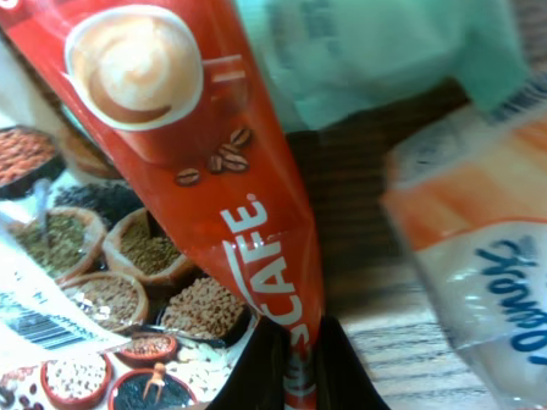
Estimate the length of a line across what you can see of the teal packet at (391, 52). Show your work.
Real size ~ 4.2 cm
Opposite edges: (255, 52), (521, 52)
Size in the image = 521 - 255 = 266 px
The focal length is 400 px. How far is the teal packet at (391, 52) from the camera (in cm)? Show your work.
Distance from the camera = focal length * real size / size in the image = 400 * 4.2 / 266 = 6.3 cm
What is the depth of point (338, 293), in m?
0.097
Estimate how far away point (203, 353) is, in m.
0.090
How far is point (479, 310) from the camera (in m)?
0.062
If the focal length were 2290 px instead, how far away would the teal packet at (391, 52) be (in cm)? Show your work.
Distance from the camera = focal length * real size / size in the image = 2290 * 4.2 / 266 = 36.2 cm
